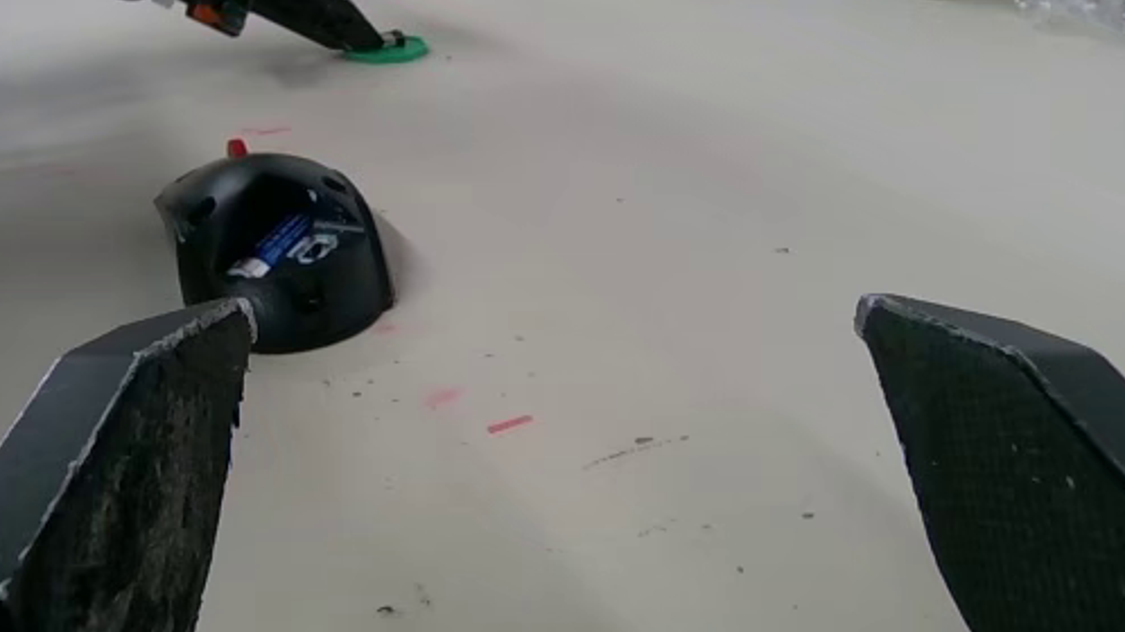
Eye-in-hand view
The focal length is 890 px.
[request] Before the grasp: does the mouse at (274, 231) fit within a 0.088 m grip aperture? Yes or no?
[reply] Yes.
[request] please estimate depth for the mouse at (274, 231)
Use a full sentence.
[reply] The distance from the camera to the mouse at (274, 231) is 0.255 m.
